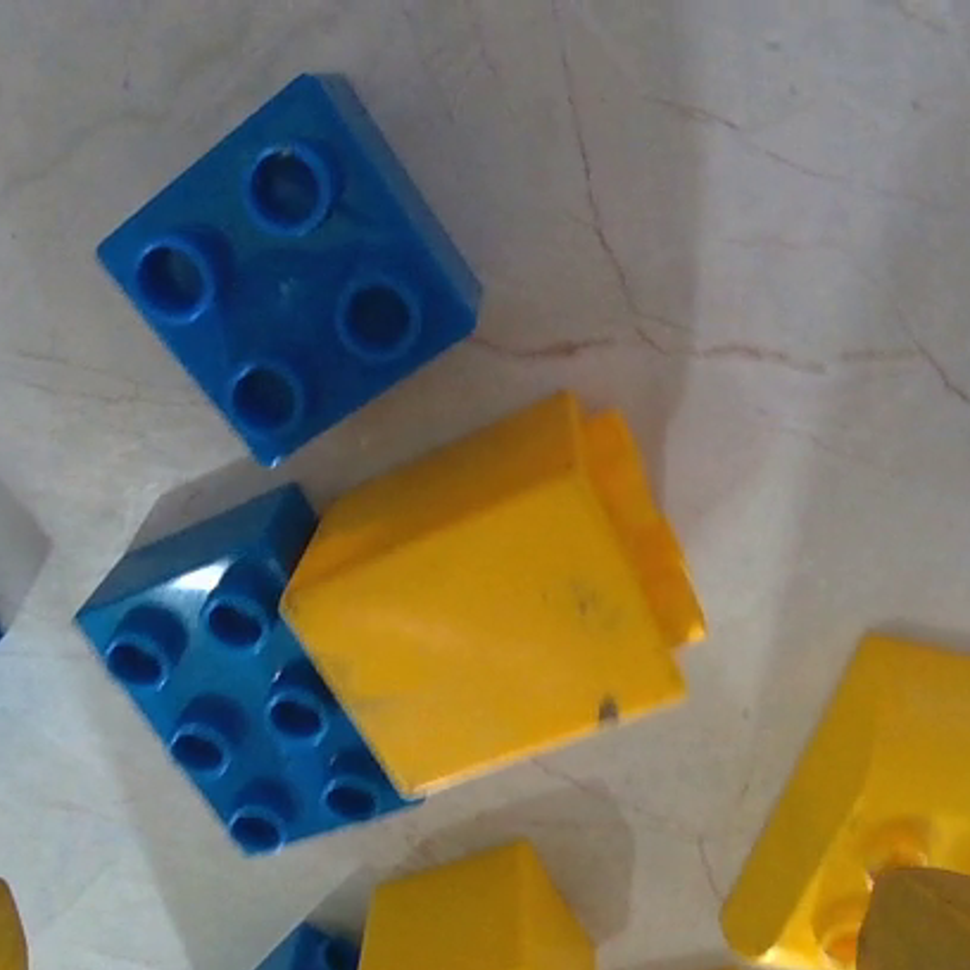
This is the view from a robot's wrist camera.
Prompt: If this image had been mistakenly mirrored left-to-right, on which side of the blue brick located at (291, 267) would the yellow lego located at (493, 605) appear, left or right?
Response: left

Prompt: Seen from behind a backlit sign showing this photo, does the yellow brick located at (476, 968) appear to the right or left of the blue brick located at (291, 267)?
Response: left

